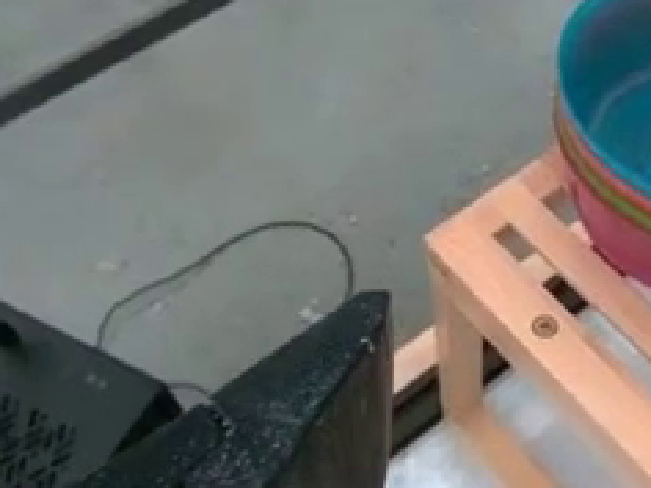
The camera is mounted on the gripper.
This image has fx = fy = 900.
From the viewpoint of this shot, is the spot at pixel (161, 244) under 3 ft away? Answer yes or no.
no
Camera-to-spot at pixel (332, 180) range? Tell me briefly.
It's 5.4 ft away.
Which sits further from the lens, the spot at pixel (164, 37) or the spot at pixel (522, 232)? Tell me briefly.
The spot at pixel (164, 37).
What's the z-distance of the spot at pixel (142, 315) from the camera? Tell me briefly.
5.0 ft or so.
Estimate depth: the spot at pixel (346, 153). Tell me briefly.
That's 5.5 ft.
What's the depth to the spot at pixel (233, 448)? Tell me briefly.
Maybe 0.2 ft.
